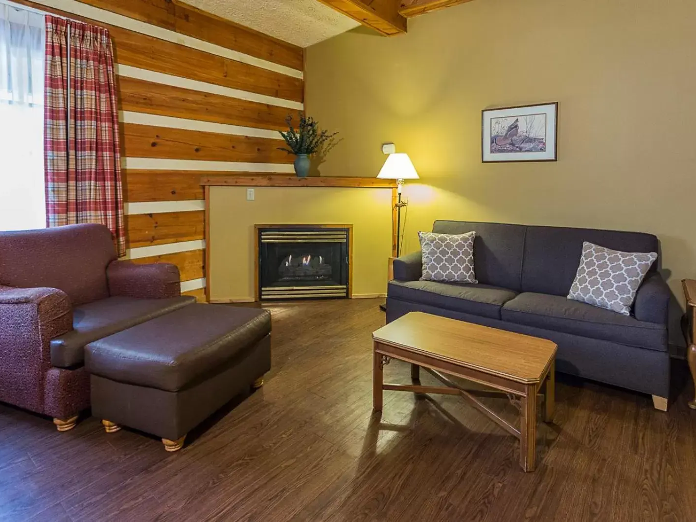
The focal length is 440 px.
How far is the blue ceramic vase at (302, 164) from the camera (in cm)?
452.7
